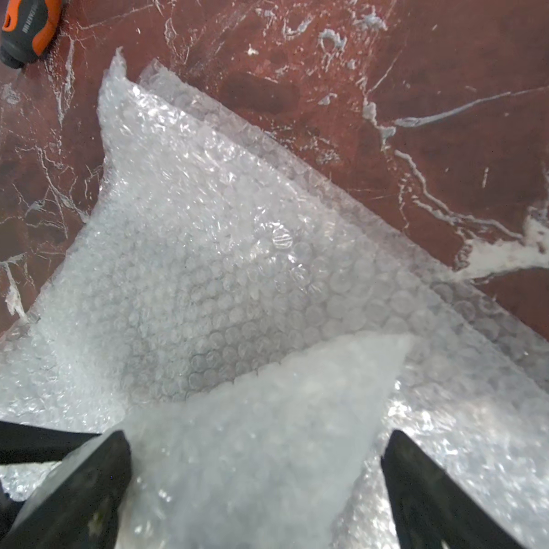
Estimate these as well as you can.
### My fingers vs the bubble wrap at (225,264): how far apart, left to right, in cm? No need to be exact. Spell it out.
Left by two centimetres.

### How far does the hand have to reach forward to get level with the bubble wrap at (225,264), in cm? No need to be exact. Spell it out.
Ten centimetres.

